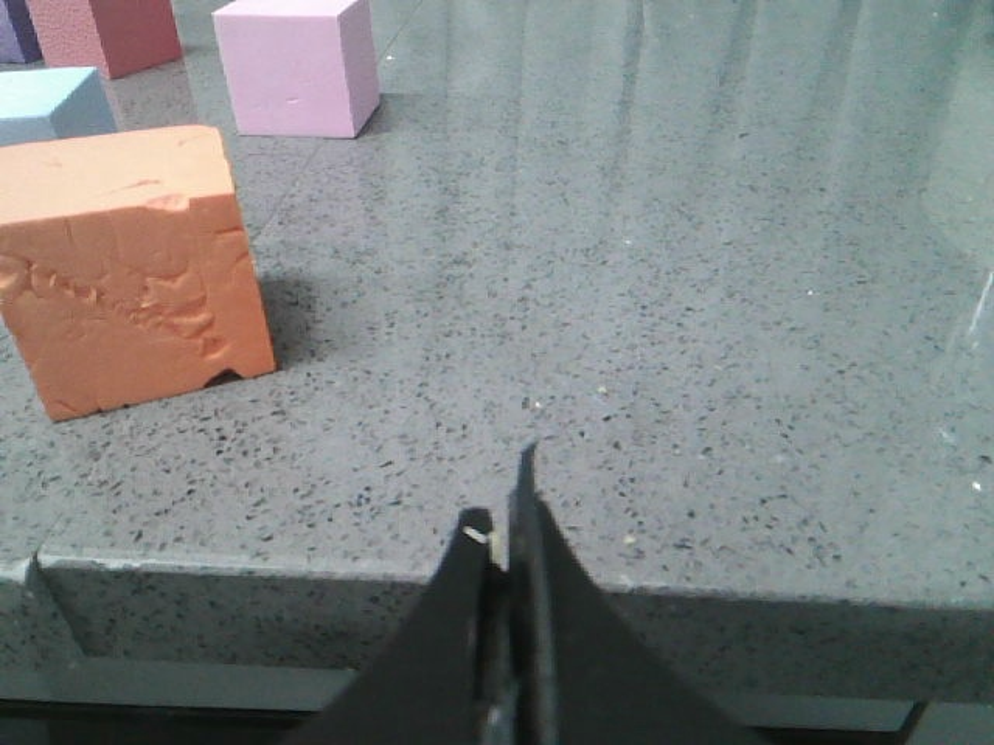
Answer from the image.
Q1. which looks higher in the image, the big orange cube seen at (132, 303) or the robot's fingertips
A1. the big orange cube seen at (132, 303)

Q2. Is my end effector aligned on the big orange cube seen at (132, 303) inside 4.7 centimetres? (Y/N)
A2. N

